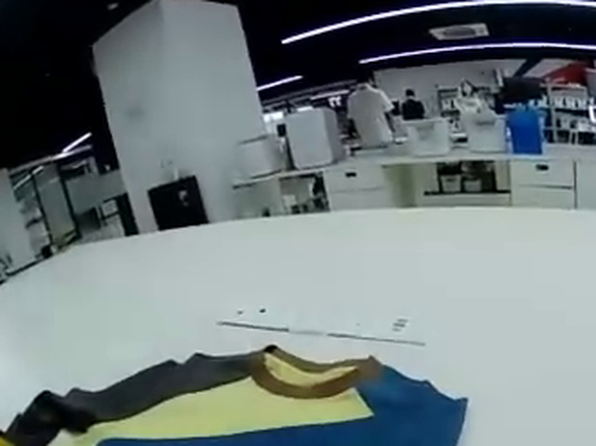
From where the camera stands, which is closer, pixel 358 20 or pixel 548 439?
pixel 548 439

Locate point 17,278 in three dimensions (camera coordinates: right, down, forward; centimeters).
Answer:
(-130.8, 19.0, 142.2)

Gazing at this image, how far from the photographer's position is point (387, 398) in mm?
296

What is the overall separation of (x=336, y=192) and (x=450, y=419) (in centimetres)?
222.0

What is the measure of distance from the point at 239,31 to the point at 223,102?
2.909 ft

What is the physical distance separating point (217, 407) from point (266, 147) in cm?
245.4

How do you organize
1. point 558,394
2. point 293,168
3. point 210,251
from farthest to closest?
1. point 293,168
2. point 210,251
3. point 558,394

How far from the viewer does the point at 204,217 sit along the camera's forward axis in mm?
2849

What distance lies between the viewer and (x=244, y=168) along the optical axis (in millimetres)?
2821

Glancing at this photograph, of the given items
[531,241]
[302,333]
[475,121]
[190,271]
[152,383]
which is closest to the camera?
[152,383]

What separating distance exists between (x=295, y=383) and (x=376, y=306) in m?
0.182

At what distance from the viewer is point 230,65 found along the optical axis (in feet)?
10.573

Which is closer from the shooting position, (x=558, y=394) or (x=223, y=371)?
(x=558, y=394)

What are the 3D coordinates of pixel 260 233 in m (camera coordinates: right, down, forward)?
(-0.098, 0.029, 1.019)

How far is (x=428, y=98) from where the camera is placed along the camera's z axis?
236.60 inches

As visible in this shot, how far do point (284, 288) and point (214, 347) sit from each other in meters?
0.180

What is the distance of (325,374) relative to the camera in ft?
1.144

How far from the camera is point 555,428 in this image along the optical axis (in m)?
0.215

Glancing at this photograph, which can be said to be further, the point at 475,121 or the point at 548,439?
the point at 475,121

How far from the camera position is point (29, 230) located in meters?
5.024

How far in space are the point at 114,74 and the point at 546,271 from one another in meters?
3.463

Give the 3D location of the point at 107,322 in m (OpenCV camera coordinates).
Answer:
(-0.350, 0.170, 0.619)

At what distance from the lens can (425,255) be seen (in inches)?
24.71
